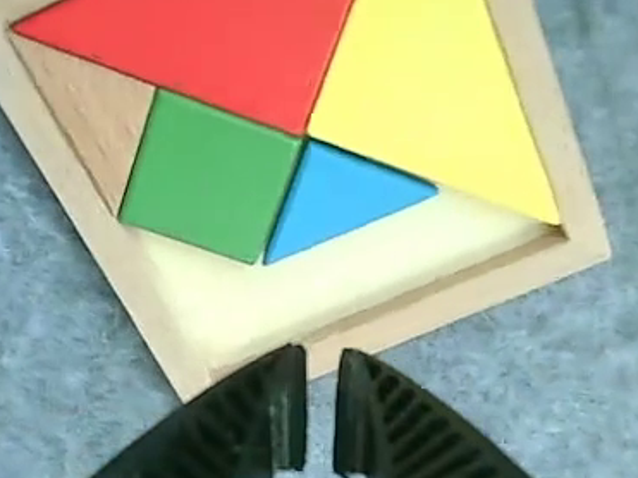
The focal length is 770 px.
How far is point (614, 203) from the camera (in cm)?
19.1
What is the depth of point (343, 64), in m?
0.167
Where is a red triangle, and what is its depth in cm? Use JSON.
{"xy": [238, 2], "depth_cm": 16.1}
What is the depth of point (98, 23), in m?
0.163
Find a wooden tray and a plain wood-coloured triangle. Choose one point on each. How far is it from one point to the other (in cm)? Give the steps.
Wooden tray: pixel (509, 36), depth ~ 16.5 cm
Plain wood-coloured triangle: pixel (90, 112), depth ~ 17.1 cm
Gap in the image plane ~ 9.2 cm
Depth gap = 17.1 - 16.5 = 0.6 cm
Total distance = sqrt(gap in the image plane**2 + depth gap**2) = sqrt(9.2**2 + 0.6**2) = 9.2 cm
